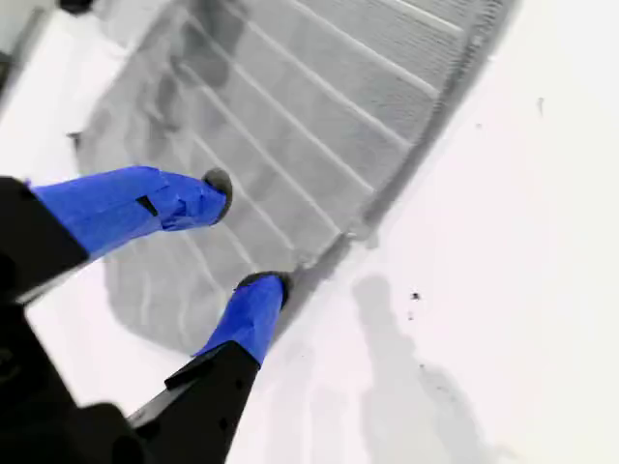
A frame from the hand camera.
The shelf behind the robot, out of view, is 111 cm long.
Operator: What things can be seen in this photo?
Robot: A striped grey cloth, a white surface and gripper fingers
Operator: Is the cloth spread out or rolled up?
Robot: The cloth is spread out on the surface.
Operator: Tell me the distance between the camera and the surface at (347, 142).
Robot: About 20.1cm.
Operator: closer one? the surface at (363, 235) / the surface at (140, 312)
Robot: The surface at (363, 235).
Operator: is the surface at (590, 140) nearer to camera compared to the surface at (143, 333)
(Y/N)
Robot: Y
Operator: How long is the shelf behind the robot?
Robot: 111 cm
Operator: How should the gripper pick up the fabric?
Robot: Pinch it gently by an edge and lift slowly
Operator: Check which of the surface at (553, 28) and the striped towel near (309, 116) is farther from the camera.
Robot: The striped towel near (309, 116), by depth.
